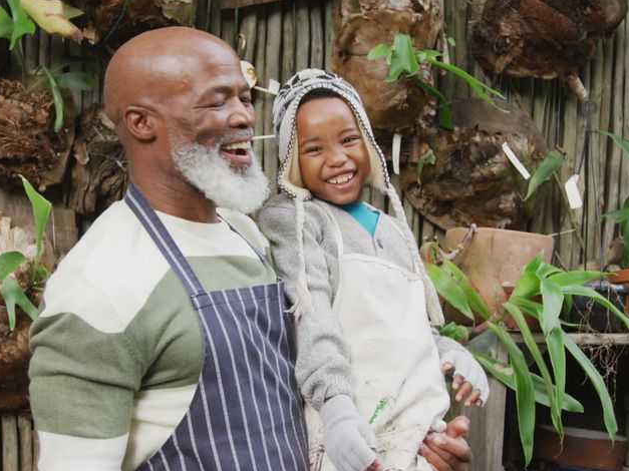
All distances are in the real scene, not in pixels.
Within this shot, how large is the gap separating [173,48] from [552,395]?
1498mm

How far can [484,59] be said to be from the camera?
3.30 meters

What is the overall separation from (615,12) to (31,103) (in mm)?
2201

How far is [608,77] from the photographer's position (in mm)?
3554

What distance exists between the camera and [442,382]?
5.62 ft

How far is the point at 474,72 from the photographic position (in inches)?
133

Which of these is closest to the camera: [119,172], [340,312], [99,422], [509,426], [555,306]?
[99,422]

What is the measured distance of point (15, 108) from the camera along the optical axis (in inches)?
107

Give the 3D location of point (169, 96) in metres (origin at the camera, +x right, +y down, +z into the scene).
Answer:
(-0.25, -0.24, 1.48)

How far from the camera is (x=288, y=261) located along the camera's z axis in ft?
5.61

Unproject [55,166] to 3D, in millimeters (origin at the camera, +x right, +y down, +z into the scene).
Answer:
(-835, -222, 2796)

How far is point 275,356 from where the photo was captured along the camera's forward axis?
1.54m

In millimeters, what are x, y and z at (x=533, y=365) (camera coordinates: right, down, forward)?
(762, 453, 3044)

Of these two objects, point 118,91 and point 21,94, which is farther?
point 21,94

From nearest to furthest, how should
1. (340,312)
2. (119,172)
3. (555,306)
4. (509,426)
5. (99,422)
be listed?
(99,422) → (340,312) → (555,306) → (119,172) → (509,426)

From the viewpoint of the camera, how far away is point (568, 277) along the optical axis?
8.21 ft

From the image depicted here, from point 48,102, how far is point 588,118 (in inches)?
82.2

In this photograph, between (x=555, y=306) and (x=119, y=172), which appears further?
(x=119, y=172)

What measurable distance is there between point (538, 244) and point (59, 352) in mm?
2003

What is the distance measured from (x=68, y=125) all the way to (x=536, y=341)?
1.65 m

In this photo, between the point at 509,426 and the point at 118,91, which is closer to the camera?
the point at 118,91

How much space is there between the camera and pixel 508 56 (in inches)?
127

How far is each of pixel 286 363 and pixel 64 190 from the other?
1579mm
